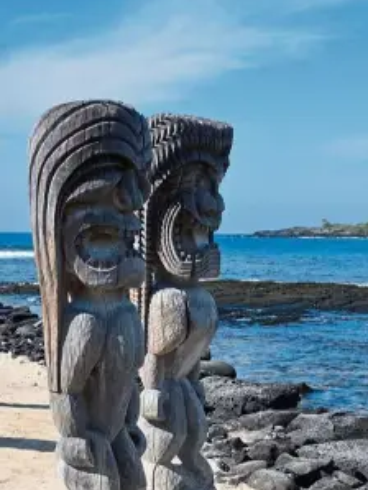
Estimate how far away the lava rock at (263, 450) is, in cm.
894.5
